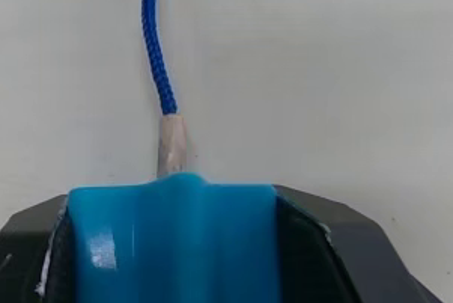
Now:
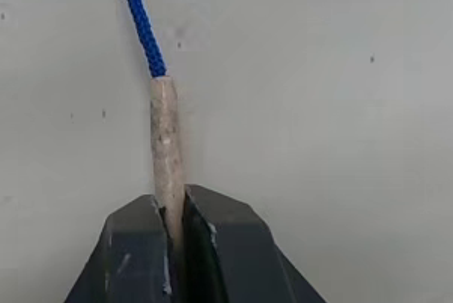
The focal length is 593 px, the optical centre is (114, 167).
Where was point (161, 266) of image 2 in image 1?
on the gripper
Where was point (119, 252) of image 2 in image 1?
on the gripper
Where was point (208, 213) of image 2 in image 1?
on the gripper
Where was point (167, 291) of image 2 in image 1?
on the gripper
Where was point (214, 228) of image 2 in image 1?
on the gripper
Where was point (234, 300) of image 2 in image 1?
on the gripper
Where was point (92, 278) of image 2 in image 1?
on the gripper
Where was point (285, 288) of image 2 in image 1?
on the gripper
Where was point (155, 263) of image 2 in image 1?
on the gripper
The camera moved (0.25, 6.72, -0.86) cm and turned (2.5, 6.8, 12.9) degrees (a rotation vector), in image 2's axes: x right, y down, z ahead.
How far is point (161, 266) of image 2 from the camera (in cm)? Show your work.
Same point in image 1: it moves with the camera, so can't triangulate
Depth by eye ≈ 7.1 cm
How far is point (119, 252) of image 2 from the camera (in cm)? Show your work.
Same point in image 1: it moves with the camera, so can't triangulate
Depth by eye ≈ 7.3 cm
